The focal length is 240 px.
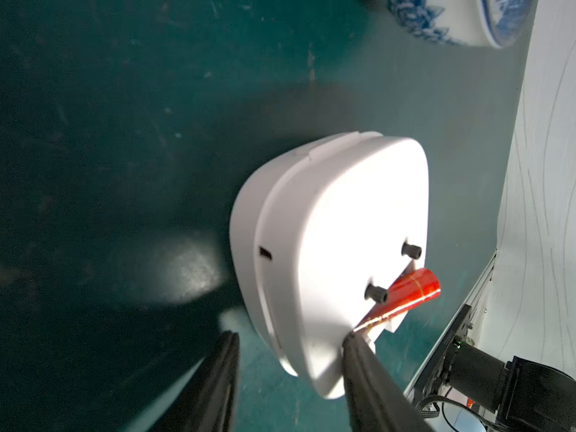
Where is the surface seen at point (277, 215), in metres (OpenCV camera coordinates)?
(-0.003, 0.000, 0.075)

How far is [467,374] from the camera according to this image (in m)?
0.331

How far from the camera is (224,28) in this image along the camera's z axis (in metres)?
0.076

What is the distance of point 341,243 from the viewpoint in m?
0.079

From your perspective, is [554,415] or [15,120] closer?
[15,120]

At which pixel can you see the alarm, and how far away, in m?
(331, 242), 0.075 m

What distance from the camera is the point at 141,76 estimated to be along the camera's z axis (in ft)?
0.213

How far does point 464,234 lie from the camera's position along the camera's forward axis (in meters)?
0.315

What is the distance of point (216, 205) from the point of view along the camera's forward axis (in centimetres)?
8.6

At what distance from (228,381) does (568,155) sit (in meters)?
0.621

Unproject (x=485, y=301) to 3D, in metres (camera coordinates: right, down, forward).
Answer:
(0.426, 0.173, 0.519)

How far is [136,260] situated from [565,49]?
63.4cm

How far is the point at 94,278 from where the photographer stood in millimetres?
68

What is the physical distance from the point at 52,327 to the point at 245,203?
0.060 meters

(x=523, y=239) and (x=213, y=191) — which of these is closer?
(x=213, y=191)

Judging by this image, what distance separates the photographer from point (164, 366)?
86mm

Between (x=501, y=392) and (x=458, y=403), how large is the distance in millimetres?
53

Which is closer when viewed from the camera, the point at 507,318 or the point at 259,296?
the point at 259,296
